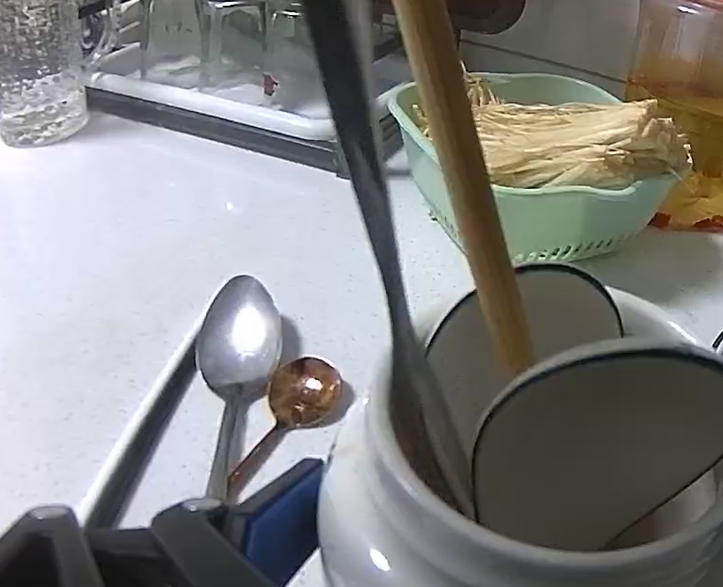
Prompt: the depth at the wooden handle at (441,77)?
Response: 9.1 centimeters

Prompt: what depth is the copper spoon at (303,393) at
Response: 27.0 centimeters

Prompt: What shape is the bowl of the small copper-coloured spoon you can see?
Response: round

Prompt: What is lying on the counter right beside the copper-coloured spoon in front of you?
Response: a larger silver spoon

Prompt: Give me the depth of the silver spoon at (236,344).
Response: 30.1 centimeters

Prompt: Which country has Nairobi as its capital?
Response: Kenya

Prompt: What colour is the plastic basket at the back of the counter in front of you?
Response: The basket is light green.

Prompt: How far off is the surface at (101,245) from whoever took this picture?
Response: 37.3 centimeters

